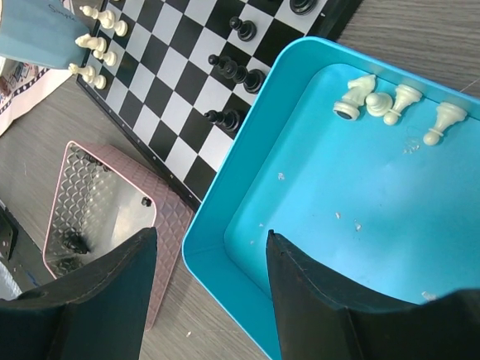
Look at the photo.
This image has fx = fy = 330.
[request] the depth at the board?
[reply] 325 mm
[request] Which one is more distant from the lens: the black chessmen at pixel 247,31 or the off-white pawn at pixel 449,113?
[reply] the black chessmen
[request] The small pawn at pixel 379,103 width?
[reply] 16 mm
